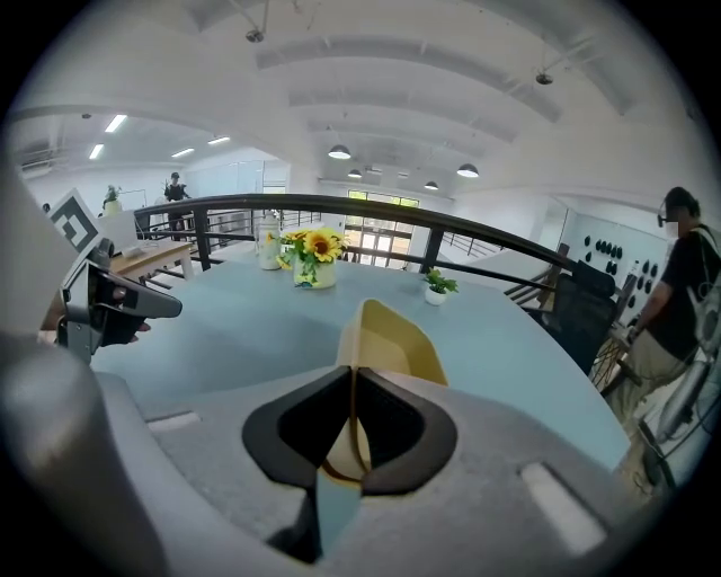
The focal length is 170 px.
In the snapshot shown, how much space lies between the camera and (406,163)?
4873mm

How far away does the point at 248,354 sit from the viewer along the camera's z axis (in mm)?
244

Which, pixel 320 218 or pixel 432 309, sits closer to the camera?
pixel 432 309

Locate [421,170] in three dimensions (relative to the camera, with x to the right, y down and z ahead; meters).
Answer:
(2.171, -3.882, 4.947)

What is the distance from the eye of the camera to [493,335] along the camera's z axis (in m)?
0.365

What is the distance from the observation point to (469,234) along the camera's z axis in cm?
71.0

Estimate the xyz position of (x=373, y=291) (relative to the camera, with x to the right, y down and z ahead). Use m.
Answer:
(0.047, 0.017, 0.506)

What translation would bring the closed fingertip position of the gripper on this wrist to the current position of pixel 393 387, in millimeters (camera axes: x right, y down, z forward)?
(25, -2, -29)

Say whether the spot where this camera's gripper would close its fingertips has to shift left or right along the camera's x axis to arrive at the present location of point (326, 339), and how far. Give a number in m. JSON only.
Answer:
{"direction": "left", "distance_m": 0.052}

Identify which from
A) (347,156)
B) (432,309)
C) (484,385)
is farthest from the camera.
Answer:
(347,156)

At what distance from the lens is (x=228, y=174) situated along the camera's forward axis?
3.935 metres

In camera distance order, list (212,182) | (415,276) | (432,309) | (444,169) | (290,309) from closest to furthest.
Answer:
1. (290,309)
2. (432,309)
3. (415,276)
4. (212,182)
5. (444,169)

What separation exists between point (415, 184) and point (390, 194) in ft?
3.257

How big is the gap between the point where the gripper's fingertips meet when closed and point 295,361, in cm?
18.6

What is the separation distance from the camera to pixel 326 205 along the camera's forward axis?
28.00 inches

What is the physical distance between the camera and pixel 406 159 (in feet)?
15.317

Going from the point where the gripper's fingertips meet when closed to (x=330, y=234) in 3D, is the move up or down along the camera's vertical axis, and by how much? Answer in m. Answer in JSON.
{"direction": "up", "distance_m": 0.184}

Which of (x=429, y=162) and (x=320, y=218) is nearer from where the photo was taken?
(x=429, y=162)

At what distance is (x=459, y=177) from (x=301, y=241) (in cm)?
653.4

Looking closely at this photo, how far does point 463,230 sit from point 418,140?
4912 mm

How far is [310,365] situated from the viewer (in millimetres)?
250

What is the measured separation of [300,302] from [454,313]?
419 millimetres

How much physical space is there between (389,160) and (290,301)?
6.229m

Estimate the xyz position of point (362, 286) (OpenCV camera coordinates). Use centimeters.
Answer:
(1.4, 0.4, 52.7)

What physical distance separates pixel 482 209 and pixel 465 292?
5239 millimetres

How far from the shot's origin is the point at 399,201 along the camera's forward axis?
5990 millimetres

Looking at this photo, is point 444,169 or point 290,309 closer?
point 290,309
